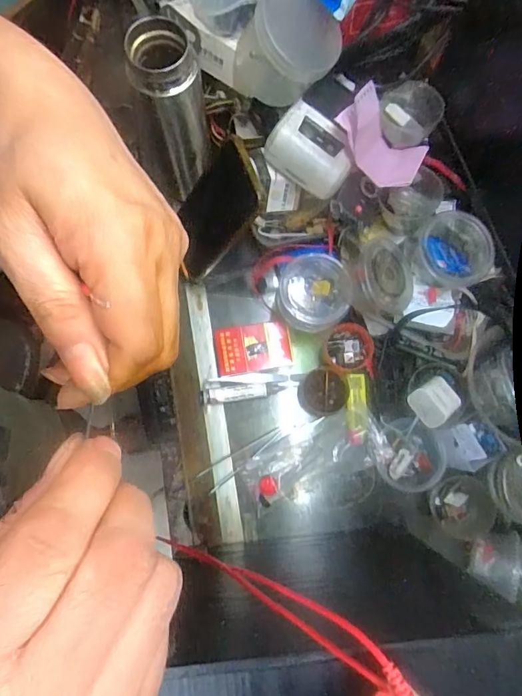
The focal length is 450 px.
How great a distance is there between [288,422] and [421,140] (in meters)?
0.35

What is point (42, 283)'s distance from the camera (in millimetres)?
169

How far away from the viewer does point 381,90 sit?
0.50 metres

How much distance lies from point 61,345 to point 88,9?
0.67 meters

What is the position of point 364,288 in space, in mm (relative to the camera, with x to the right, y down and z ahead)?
(110, -63, 483)

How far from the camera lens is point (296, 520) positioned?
1.764ft

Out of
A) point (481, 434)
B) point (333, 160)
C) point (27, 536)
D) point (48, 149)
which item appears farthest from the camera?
point (481, 434)

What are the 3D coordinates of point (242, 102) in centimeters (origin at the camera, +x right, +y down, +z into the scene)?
(-2.2, -28.0, 51.8)

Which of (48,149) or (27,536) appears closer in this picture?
(27,536)

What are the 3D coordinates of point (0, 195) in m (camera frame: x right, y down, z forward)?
(-0.096, -0.056, 0.168)

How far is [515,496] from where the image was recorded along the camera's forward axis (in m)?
0.47

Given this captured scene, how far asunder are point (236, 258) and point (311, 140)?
0.17 metres

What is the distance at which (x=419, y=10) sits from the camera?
1.458 feet

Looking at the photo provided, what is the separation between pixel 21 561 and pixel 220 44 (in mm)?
518

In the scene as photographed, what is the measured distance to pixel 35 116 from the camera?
177 millimetres

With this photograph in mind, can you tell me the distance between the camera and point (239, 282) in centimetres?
59.7

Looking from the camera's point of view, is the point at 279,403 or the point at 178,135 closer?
the point at 178,135

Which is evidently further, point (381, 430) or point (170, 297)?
point (381, 430)

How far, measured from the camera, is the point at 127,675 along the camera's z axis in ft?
0.48

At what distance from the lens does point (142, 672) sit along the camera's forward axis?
15.2 centimetres

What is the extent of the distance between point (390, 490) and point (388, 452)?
0.08 meters

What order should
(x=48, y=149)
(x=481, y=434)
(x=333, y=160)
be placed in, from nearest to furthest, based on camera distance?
(x=48, y=149) < (x=333, y=160) < (x=481, y=434)

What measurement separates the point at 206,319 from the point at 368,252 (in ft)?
0.70
